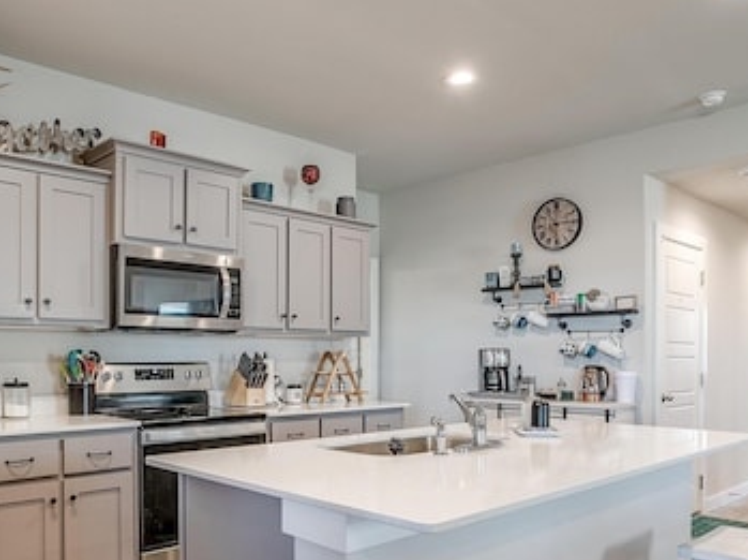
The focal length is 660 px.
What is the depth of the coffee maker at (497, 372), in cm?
515.6
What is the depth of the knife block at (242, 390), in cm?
421.5
